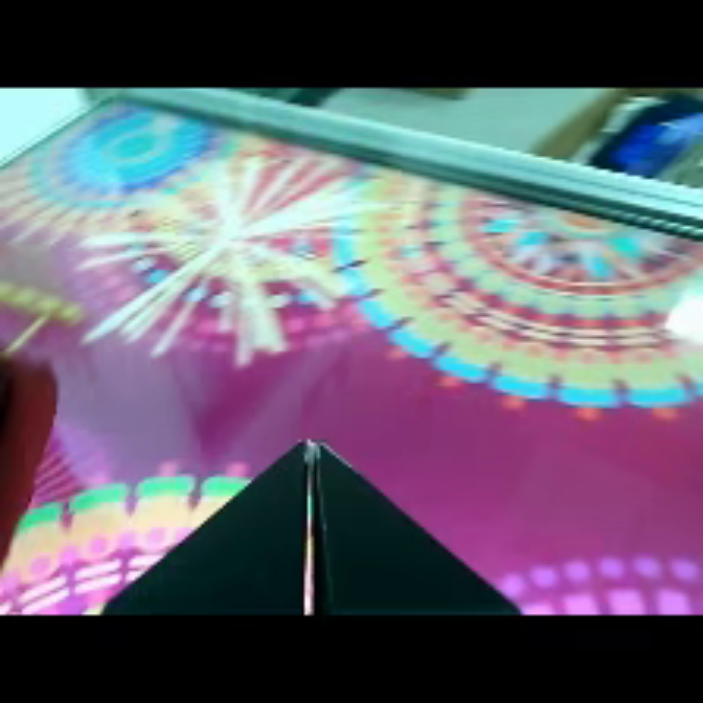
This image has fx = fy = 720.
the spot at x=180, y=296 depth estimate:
33.1 inches
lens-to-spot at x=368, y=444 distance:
24.9 inches
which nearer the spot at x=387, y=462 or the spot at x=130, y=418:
the spot at x=387, y=462
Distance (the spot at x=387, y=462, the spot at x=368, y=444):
1.0 inches
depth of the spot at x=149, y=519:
25.9 inches
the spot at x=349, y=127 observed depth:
39.1 inches
